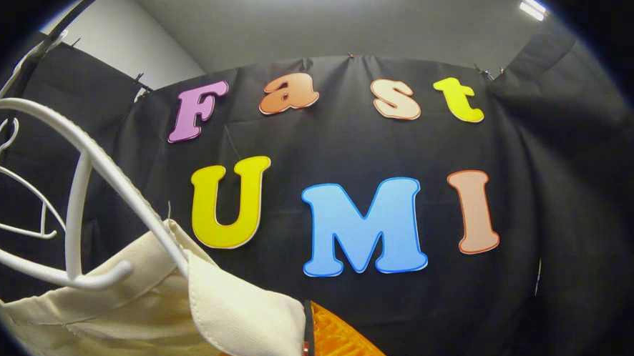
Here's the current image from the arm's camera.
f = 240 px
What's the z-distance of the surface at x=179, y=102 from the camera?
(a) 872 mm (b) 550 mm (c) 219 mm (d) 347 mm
a
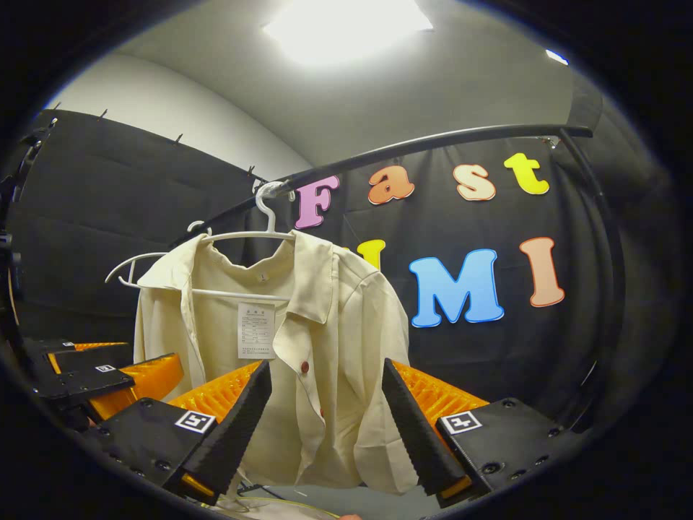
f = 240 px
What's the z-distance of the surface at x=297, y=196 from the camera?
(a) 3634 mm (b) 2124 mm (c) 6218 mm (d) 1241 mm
d
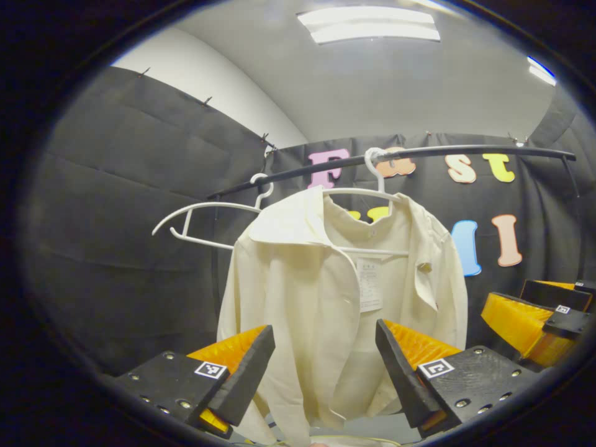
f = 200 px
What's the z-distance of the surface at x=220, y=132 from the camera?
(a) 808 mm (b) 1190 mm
b
